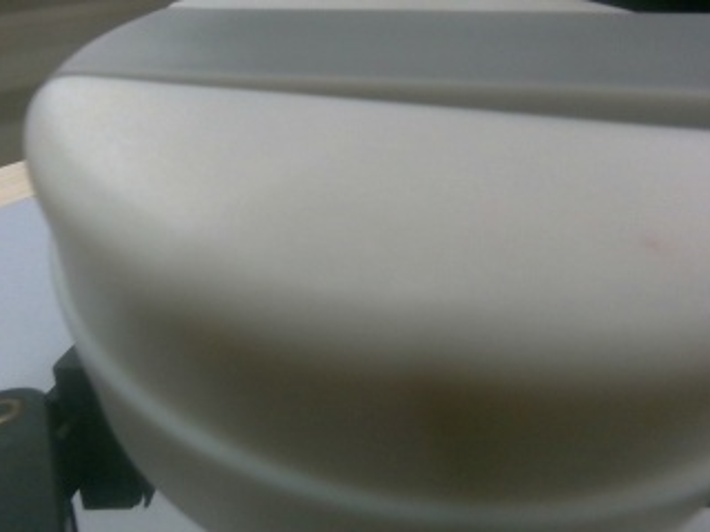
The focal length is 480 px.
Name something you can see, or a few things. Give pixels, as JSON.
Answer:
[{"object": "lid", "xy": [420, 275]}]

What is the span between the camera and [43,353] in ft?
0.55

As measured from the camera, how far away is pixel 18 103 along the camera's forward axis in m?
1.15

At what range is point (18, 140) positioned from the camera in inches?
46.44

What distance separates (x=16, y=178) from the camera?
310 millimetres
